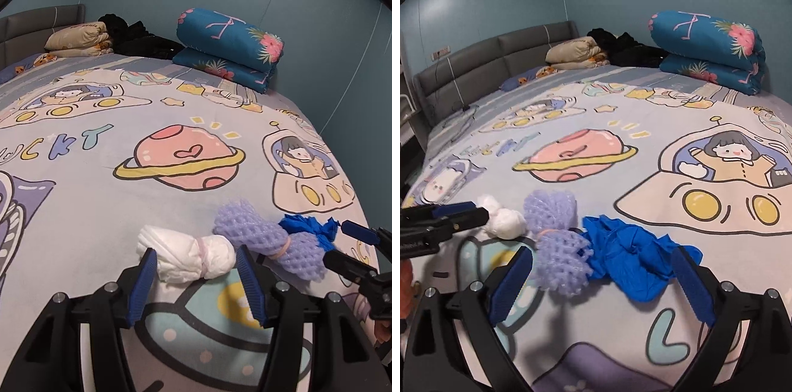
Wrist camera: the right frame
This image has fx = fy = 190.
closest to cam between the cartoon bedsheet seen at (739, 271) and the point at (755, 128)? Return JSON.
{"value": "cartoon bedsheet seen at (739, 271)"}

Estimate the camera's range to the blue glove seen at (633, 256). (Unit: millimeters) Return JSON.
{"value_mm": 138}

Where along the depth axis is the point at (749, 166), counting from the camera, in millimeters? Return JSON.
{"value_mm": 197}

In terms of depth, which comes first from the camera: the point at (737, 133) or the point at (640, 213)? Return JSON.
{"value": "point at (640, 213)"}

